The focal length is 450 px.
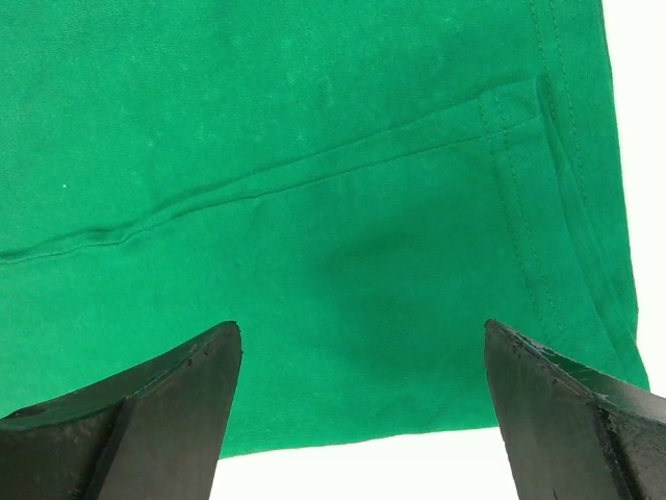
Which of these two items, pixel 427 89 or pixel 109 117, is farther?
pixel 109 117

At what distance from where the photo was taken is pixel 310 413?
205mm

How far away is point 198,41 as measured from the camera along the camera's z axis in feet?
0.585

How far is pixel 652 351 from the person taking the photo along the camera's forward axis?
0.547 ft

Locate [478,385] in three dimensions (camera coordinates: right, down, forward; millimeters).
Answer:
(61, 57, 185)

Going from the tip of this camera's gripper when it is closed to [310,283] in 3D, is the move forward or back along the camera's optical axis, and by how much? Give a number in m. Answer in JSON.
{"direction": "forward", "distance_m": 0.044}

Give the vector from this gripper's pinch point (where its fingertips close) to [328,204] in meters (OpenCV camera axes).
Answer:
(-0.011, -0.046, 0.034)

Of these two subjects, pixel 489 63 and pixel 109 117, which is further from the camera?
pixel 109 117

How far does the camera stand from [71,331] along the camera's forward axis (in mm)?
224

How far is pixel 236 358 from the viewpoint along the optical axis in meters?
0.146

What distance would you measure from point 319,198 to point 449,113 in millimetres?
59

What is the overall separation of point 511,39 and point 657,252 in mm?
95

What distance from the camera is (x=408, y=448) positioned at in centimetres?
19.9

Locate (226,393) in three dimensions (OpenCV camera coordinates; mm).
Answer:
(-31, 42, 134)

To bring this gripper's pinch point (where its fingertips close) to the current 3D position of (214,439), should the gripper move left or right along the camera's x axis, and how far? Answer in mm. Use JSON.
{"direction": "left", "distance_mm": 42}

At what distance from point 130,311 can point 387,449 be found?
0.437ft

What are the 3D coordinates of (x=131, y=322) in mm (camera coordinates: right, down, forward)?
(-92, 33, 215)

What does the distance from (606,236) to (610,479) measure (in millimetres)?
116

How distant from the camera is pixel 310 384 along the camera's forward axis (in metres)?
0.202

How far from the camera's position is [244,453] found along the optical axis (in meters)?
0.219

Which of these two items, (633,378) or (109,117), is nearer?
(633,378)

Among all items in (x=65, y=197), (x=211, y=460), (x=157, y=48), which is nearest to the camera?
(x=211, y=460)

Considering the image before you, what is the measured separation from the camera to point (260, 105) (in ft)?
0.587

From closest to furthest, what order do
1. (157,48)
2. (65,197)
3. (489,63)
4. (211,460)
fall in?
(211,460) < (489,63) < (157,48) < (65,197)

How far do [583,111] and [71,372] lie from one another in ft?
0.835

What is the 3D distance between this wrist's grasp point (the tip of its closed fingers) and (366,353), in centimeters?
4.9

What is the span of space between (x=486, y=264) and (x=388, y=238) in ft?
0.130
